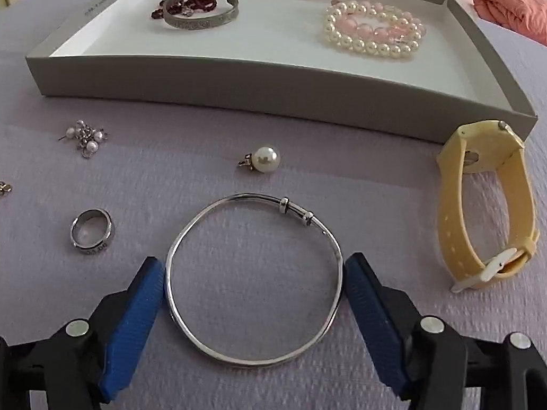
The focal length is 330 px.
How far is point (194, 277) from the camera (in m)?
0.12
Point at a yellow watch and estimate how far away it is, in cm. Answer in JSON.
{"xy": [481, 146], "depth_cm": 12.9}
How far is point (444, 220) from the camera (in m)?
0.12
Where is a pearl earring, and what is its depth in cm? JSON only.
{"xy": [263, 161], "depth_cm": 14.8}
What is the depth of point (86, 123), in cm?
17.9
